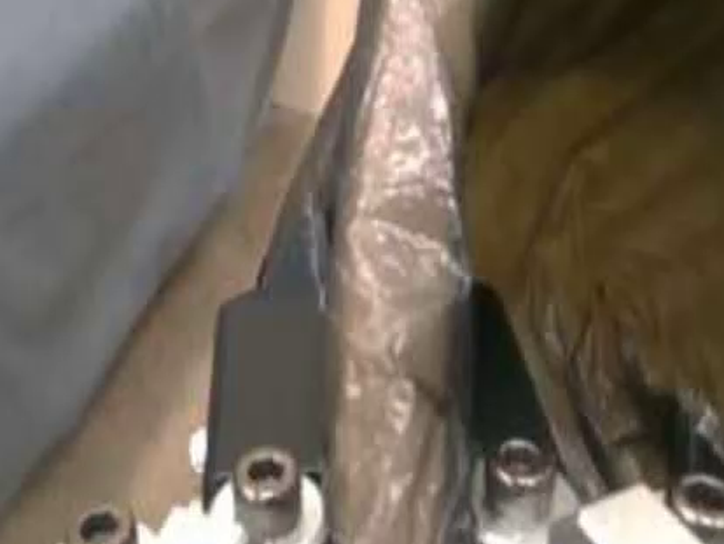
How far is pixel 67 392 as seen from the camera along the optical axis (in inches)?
22.13

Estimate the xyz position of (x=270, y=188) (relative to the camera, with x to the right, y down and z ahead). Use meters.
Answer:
(-0.106, -0.072, 0.987)

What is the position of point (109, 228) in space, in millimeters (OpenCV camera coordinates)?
(-174, -22, 581)

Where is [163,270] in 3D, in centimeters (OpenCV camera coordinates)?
(-15.7, -0.1, 67.3)

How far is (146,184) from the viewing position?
2.046ft

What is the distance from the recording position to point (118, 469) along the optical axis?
27.13 inches

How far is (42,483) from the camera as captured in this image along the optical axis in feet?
2.185

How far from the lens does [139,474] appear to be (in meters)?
0.690

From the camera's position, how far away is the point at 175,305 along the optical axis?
32.83 inches

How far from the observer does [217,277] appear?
871 millimetres

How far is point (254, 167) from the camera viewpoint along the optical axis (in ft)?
3.333

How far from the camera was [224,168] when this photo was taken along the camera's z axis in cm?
75.4
